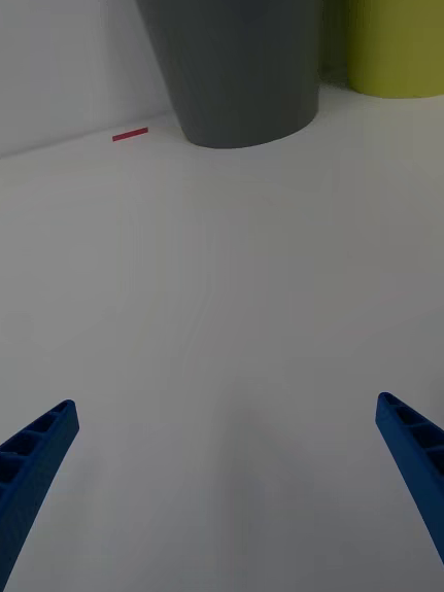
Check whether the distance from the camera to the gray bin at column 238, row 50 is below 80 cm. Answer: yes
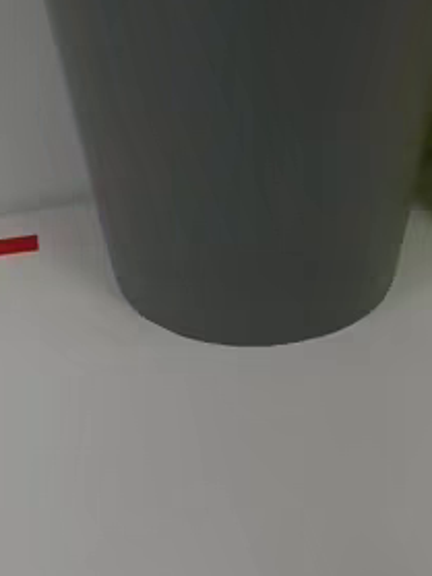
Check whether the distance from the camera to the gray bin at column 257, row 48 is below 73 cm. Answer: yes
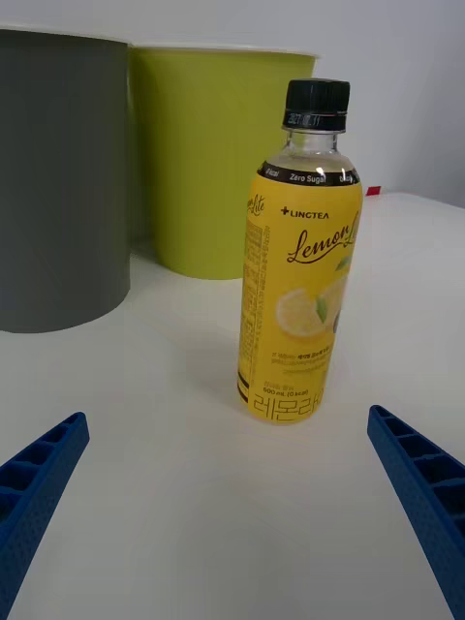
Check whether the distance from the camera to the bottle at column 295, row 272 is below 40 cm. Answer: yes
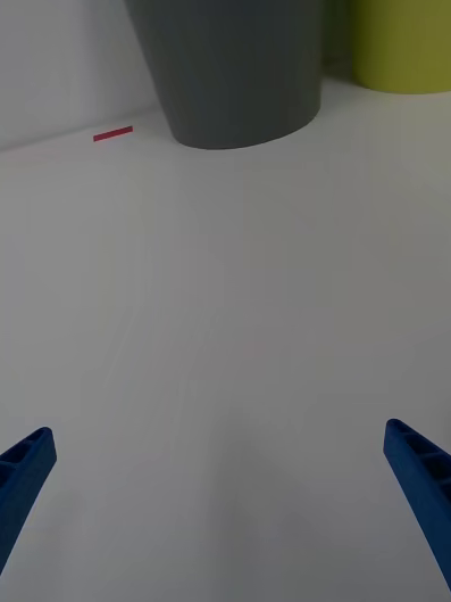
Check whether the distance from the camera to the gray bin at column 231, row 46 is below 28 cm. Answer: no
